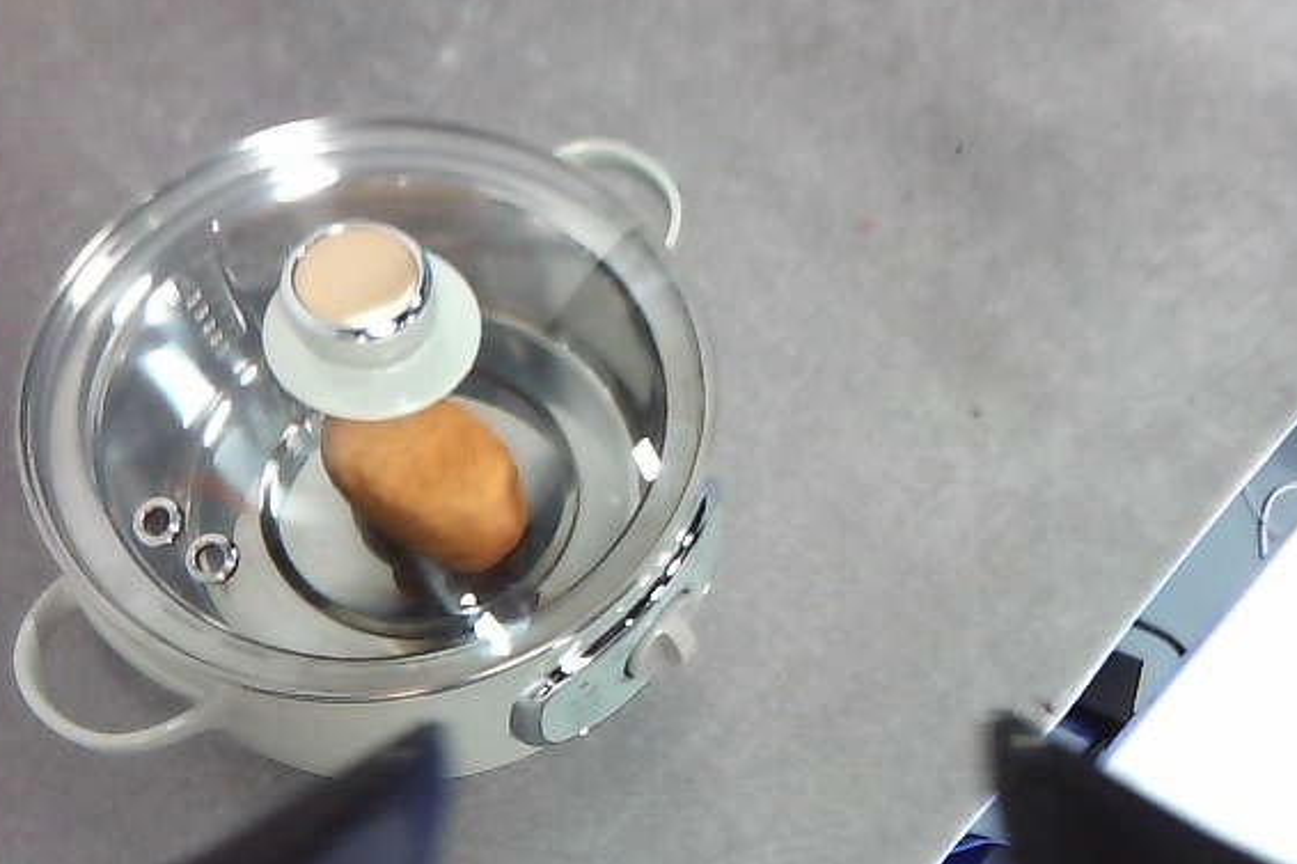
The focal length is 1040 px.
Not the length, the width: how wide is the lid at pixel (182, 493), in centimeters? Approximately 24 centimeters
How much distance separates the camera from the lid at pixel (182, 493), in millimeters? Approximately 409 millimeters
